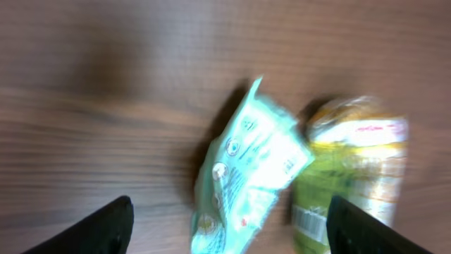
range to the teal packet from gripper tips:
6.9 cm
